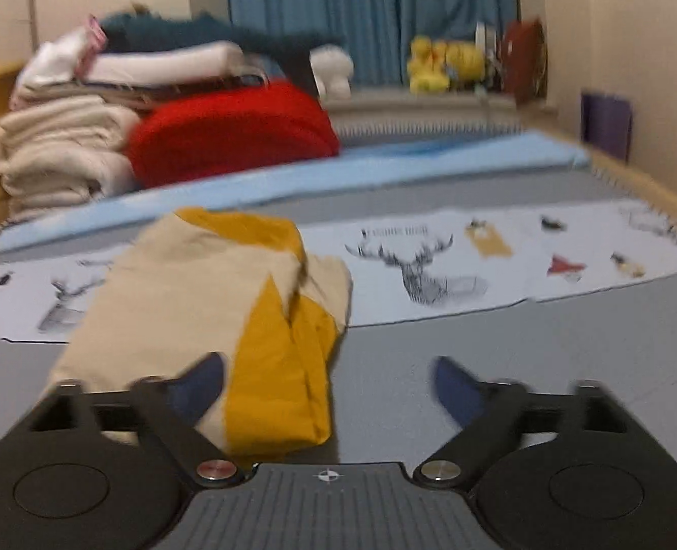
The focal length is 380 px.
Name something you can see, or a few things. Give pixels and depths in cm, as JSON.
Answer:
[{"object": "garment", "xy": [211, 295], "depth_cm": 39.4}]

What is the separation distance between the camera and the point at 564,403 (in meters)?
0.074

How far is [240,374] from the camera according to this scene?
0.300m

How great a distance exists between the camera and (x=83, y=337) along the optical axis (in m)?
0.340

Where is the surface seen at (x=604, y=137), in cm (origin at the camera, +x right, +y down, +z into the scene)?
(101.6, -52.1, 112.2)

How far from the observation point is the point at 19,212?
3.104 feet

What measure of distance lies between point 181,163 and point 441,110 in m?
1.030

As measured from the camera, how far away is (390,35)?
1.787 metres

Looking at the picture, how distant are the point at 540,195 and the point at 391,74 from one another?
1.458 metres

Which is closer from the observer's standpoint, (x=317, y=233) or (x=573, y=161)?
(x=317, y=233)

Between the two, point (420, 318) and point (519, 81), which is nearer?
point (420, 318)

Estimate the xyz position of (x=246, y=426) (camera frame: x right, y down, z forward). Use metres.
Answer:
(-0.069, 0.114, 0.266)

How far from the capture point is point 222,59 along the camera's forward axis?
0.893 m

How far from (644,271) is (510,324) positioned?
31.4cm

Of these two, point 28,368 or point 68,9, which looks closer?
point 28,368

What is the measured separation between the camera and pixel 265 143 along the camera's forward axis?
3.033ft

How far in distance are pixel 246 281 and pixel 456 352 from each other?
247mm

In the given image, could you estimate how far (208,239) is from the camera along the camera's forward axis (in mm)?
481
